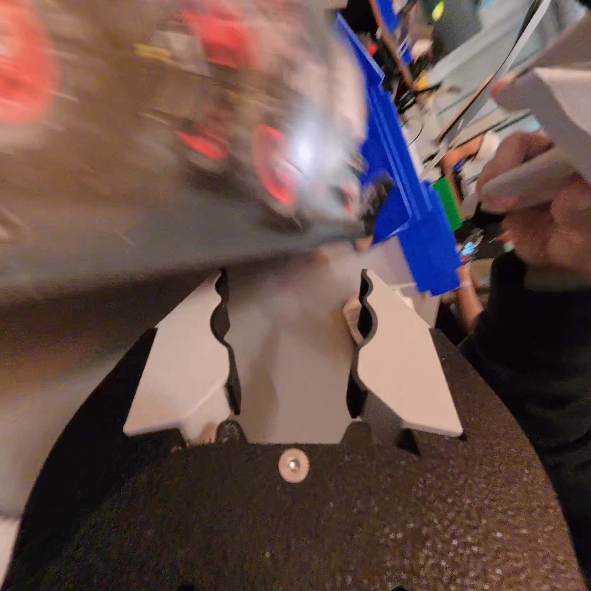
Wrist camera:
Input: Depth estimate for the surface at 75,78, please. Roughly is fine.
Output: 0.06 m
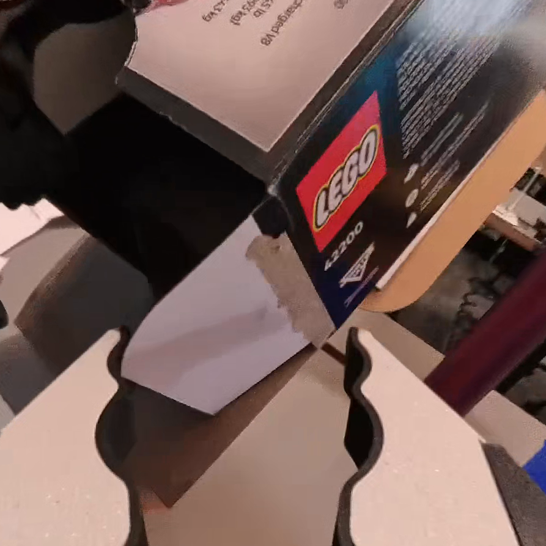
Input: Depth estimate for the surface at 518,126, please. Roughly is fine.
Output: 0.47 m
